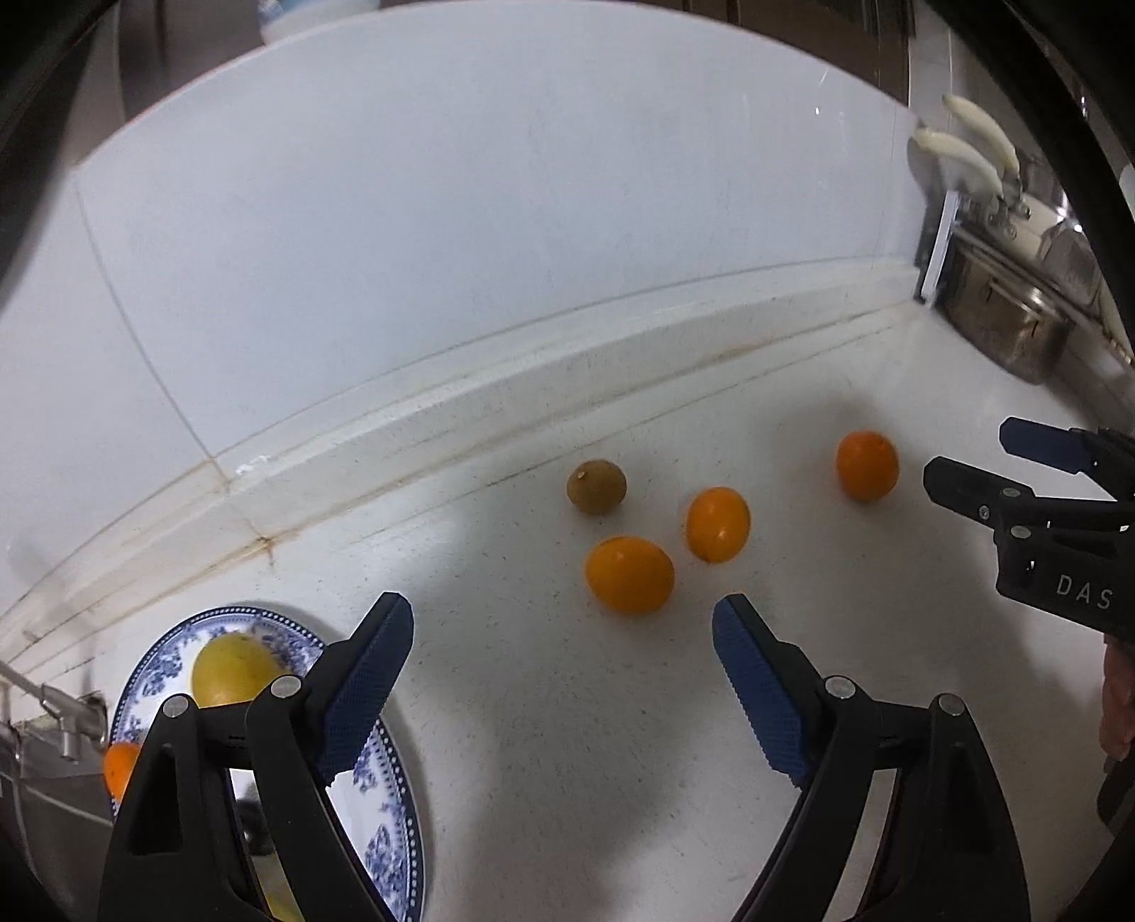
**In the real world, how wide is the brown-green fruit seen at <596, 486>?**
Approximately 2.8cm.

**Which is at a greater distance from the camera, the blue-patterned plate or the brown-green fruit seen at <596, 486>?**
The brown-green fruit.

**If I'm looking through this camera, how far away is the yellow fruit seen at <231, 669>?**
Approximately 12.3cm.

